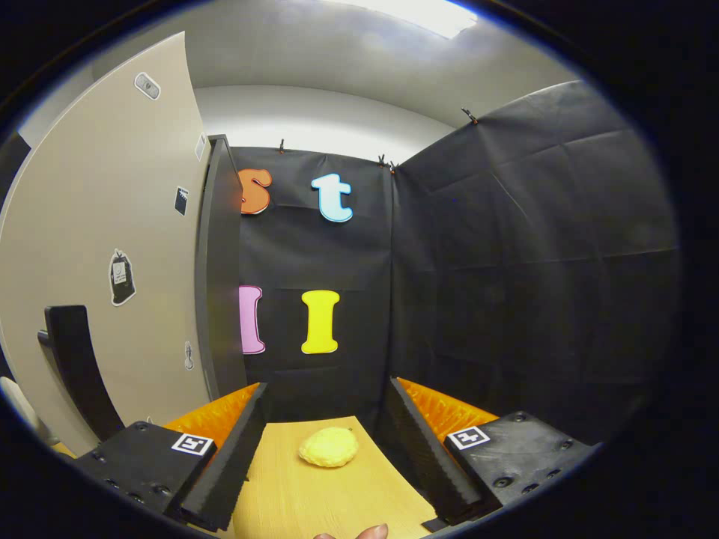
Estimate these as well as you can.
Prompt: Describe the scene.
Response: A wide-angle view shows two black and orange gripper jaws above a light wooden surface holding a bumpy yellow object, with fingertips at the bottom edge. Black sheeting hangs behind and to the right, with colorful letter shapes on the back part. On the left is a beige panel with several stickers and a black handle.

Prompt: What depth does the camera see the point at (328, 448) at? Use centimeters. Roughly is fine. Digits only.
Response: 41

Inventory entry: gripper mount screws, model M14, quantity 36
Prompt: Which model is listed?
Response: M14

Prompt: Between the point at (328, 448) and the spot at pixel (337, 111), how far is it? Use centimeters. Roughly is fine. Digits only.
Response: 159

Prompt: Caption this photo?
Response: A gripper's two jaws reach toward a bumpy yellow object on a wooden surface, with colorful letters on black sheeting behind.

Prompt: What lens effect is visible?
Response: Fisheye distortion with dark, rounded edges

